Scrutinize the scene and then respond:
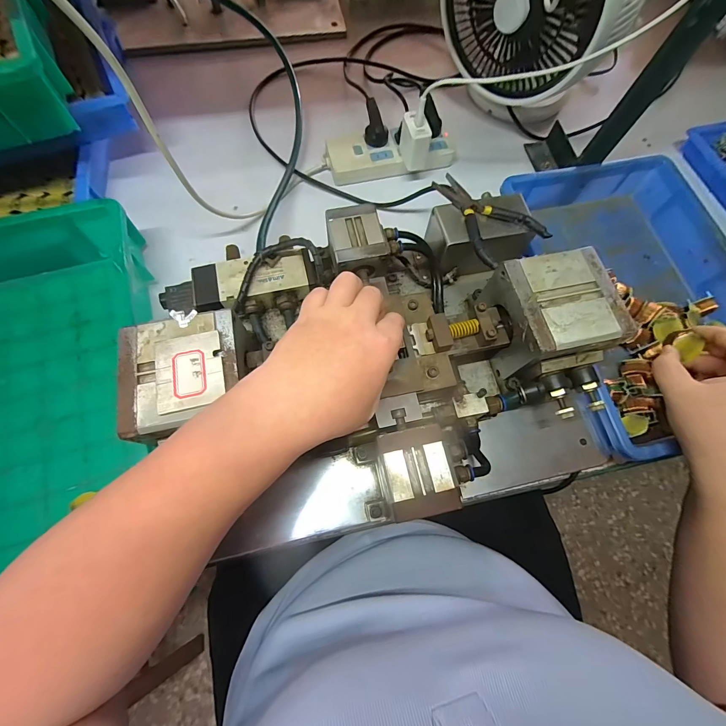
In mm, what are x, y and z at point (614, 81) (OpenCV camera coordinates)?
(439, -491, 588)

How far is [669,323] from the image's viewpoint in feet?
1.30

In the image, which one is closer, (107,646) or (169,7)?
(107,646)

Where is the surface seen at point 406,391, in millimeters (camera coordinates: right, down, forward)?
(39, 25, 302)

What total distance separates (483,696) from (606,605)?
1118 mm

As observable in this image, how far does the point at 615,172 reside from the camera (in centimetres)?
46.6

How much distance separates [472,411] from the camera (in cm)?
31.2

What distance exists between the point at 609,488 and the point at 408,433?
1119 mm

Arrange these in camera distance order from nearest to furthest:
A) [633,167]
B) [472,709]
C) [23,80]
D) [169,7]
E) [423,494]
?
[472,709] → [423,494] → [23,80] → [633,167] → [169,7]

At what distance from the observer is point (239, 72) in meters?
0.67

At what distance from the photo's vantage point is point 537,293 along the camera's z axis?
29.8cm

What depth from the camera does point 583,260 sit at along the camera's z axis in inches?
12.21

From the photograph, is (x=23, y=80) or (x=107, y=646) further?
(x=23, y=80)

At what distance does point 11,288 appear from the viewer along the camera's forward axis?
0.42 meters

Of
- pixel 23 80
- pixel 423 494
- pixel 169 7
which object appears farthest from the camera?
pixel 169 7

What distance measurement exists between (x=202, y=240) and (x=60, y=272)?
0.571ft

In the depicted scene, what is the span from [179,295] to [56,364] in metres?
0.18

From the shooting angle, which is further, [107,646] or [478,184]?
[478,184]

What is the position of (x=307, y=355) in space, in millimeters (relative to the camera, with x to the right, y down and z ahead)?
(-36, -5, 215)

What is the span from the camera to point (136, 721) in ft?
2.74

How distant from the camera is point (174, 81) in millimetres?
621

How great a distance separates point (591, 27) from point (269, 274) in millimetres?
457

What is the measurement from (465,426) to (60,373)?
0.46 metres
